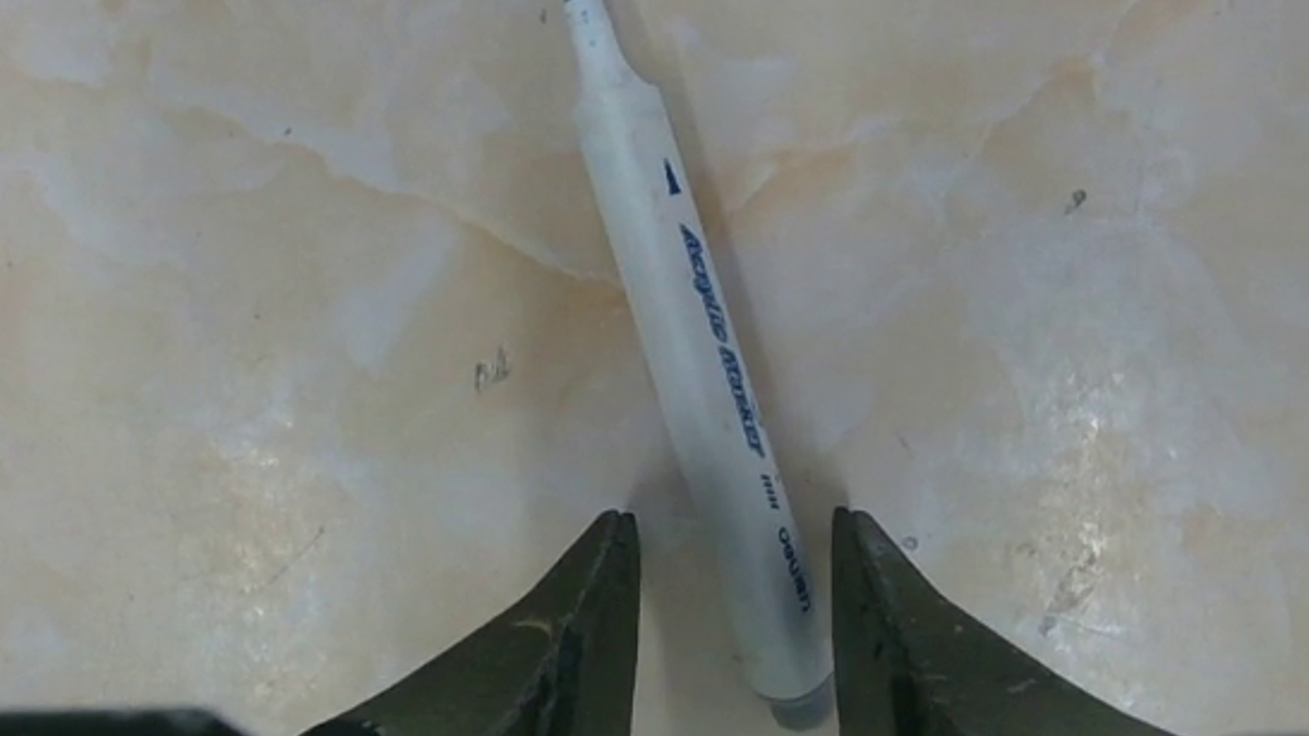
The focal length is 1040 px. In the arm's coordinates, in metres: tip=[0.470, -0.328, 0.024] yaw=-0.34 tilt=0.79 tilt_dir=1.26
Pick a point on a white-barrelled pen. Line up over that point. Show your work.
White-barrelled pen: pixel (722, 449)
Going straight down, the gripper lands at: (736, 537)
Gap right in the image ≈ -0.003 m
Gap up in the image ≈ 0.014 m
Image right, in the arm's axes = (cos(yaw), sin(yaw)) = (cos(-0.34), sin(-0.34)) = (0.943, -0.333)
Image up, in the arm's axes = (-sin(yaw), cos(yaw)) = (0.333, 0.943)
Move = gap right · image right + gap up · image up = -0.003 · (0.943, -0.333) + 0.014 · (0.333, 0.943) = (0.002, 0.014) m
Target = tip + move = (0.470, -0.328) + (0.002, 0.014) = (0.472, -0.314) m
Distance to move = √(0.002² + 0.014²) = 0.014 m
Already lined up (within 0.02 m)? 0.014 < 0.02, so yes
